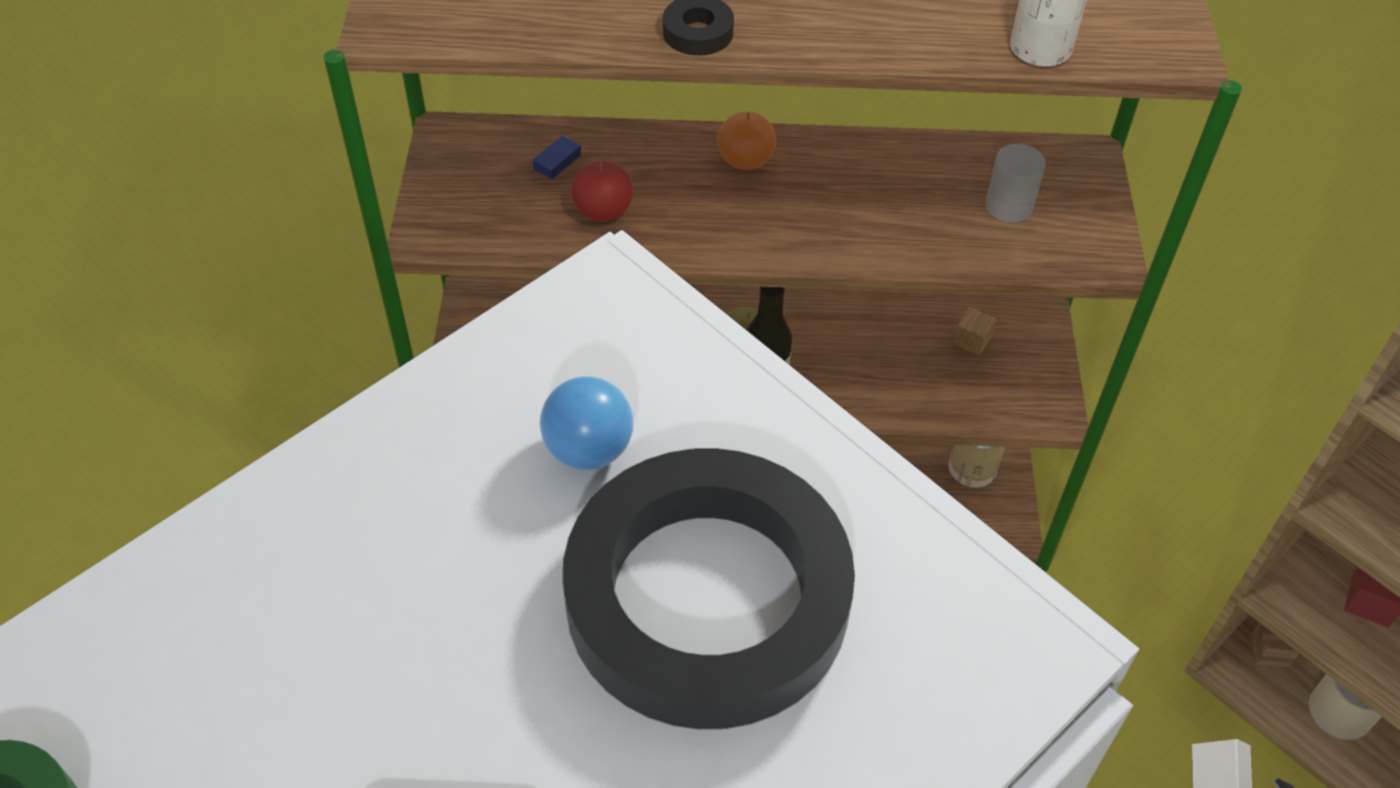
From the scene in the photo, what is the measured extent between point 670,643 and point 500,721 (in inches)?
2.86

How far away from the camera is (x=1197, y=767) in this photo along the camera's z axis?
3.388 feet

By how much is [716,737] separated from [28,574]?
1.848 m

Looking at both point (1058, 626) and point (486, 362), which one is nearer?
point (1058, 626)

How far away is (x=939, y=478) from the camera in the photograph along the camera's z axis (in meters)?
2.207

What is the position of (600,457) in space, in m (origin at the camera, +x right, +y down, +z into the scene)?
(-0.041, 0.026, 0.598)

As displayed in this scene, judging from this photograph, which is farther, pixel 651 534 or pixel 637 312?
pixel 637 312

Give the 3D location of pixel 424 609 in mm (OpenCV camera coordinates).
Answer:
(-110, 86, 577)

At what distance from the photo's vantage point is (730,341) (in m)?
0.664

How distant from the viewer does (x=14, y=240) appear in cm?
250.6

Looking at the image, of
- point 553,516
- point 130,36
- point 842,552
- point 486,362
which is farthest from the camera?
point 130,36

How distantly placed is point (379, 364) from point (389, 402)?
1.753 metres

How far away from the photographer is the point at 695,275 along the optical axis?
1.655m

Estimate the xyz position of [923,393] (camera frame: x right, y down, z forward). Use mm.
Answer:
(300, -1, 1929)

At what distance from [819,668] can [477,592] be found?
142 millimetres

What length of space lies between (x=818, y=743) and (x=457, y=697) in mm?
139

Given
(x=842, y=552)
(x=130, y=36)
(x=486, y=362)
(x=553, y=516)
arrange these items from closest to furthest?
(x=842, y=552) < (x=553, y=516) < (x=486, y=362) < (x=130, y=36)

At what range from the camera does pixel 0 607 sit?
2.068 m

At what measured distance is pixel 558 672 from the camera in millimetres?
561

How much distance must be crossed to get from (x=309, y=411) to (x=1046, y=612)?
6.141ft

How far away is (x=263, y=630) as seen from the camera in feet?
1.872

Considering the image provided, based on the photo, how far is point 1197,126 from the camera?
2.728 m
